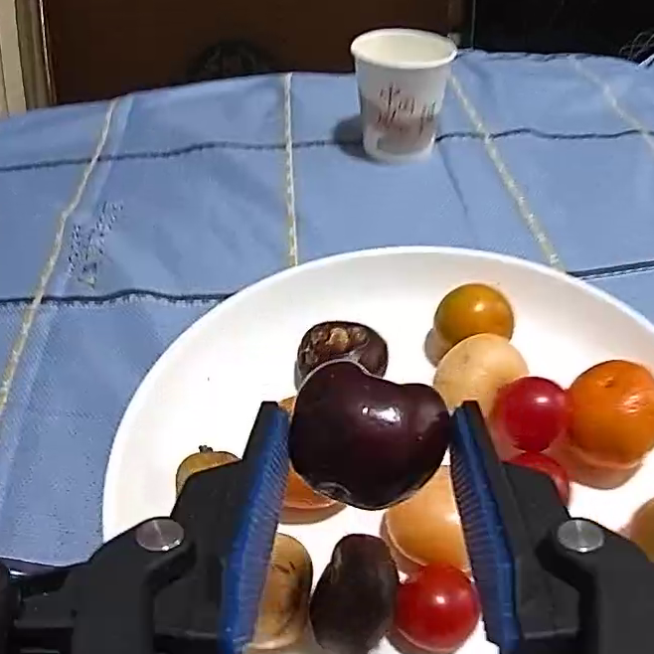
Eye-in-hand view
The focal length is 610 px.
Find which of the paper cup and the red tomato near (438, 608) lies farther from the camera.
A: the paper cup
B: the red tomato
A
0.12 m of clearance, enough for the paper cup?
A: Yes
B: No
A
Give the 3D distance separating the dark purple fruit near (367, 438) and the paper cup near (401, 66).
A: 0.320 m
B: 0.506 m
A
